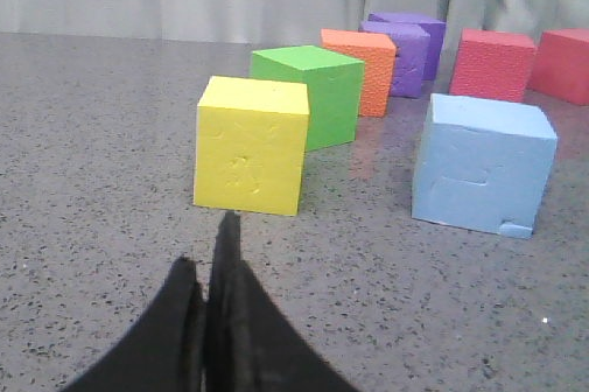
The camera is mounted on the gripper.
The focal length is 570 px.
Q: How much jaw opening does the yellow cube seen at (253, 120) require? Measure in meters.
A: 0.058 meters
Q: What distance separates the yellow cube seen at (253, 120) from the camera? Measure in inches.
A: 12.0 inches
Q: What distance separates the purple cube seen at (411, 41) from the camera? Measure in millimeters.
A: 530 millimeters
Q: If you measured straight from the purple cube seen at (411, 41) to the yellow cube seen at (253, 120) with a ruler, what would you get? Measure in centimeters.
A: 29.0 centimeters
